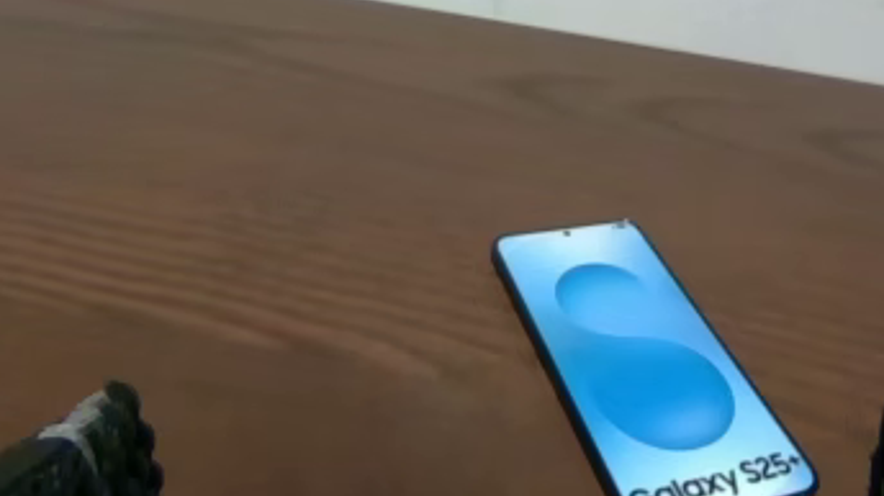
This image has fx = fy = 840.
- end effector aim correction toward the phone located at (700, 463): right by 63 millimeters; down by 150 millimeters
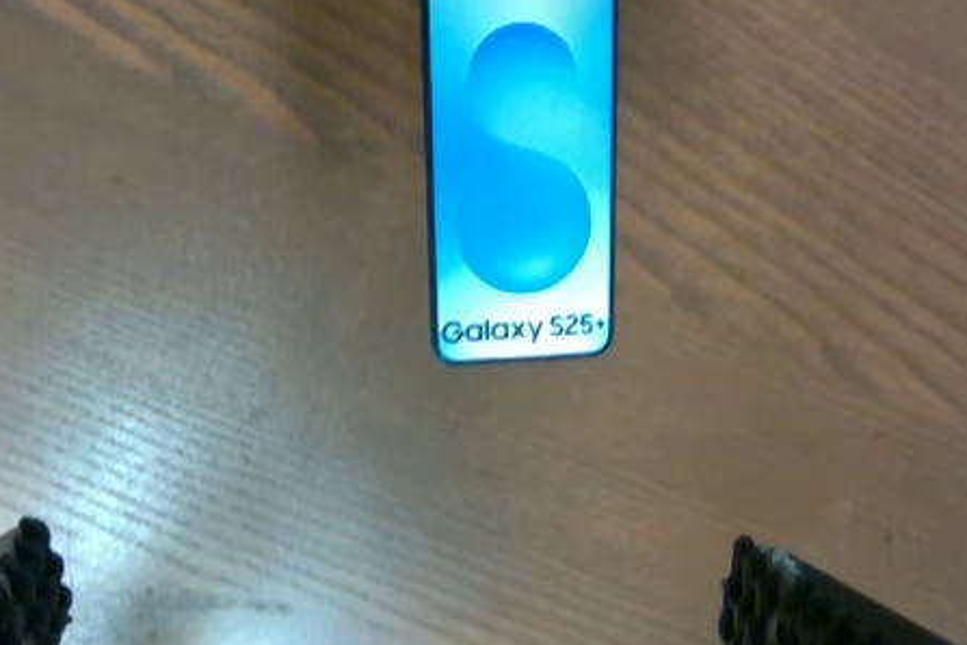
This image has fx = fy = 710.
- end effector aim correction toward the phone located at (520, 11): right by 45 millimeters; up by 65 millimeters
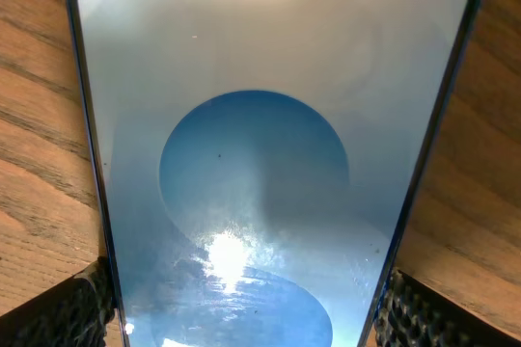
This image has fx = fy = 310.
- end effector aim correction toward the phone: right by 6 millimeters; up by 56 millimeters
